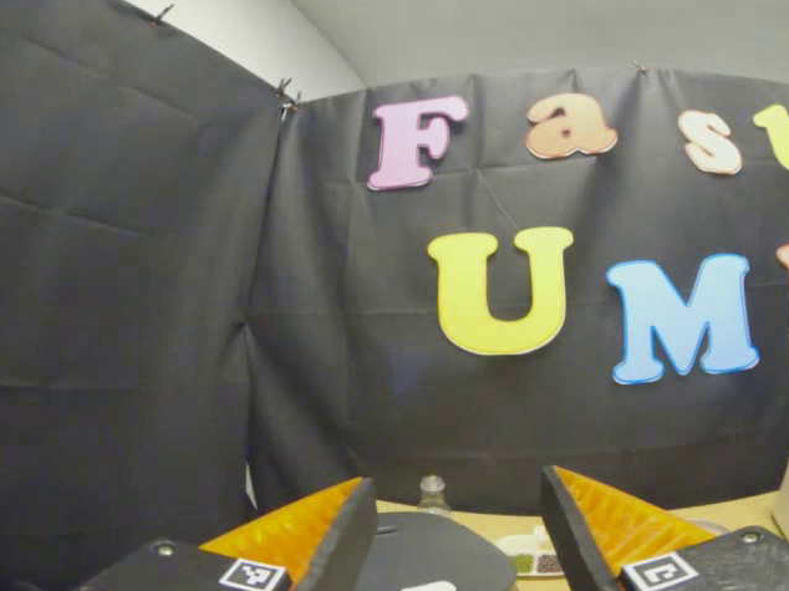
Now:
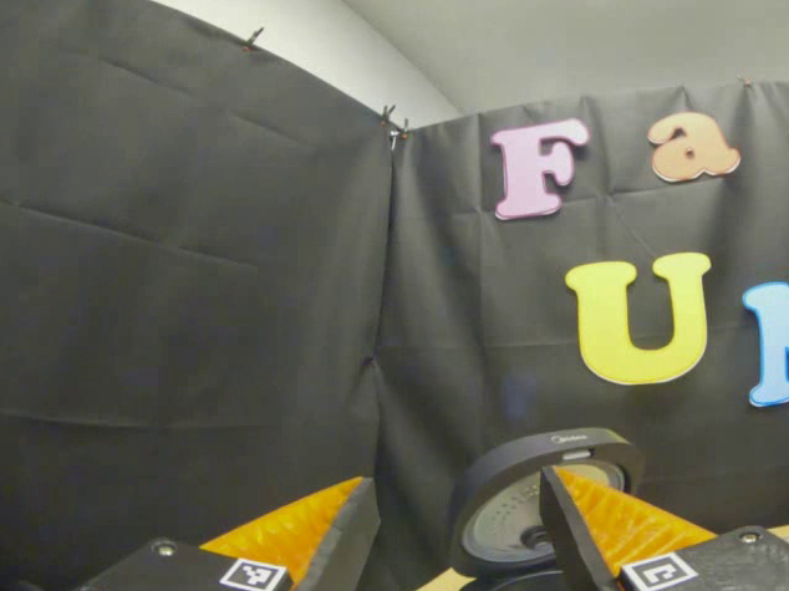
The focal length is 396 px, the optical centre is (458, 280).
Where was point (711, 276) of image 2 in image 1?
[574, 252]
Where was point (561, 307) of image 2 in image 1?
[424, 277]
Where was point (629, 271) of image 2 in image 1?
[490, 243]
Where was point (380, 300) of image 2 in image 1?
[255, 269]
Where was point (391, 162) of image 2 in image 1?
[278, 133]
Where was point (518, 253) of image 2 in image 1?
[386, 223]
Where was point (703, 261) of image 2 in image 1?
[566, 236]
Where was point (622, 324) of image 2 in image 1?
[481, 294]
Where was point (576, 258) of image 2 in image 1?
[442, 229]
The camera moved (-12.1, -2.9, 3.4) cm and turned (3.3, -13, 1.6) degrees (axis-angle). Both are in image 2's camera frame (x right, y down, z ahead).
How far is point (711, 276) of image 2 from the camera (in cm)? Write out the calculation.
Match in image 1: (574, 252)
Lens distortion: too large to triangulate
Estimated depth ≈ 80.3 cm
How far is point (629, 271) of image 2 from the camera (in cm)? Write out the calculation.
Match in image 1: (490, 243)
Lens distortion: too large to triangulate
Estimated depth ≈ 88.8 cm
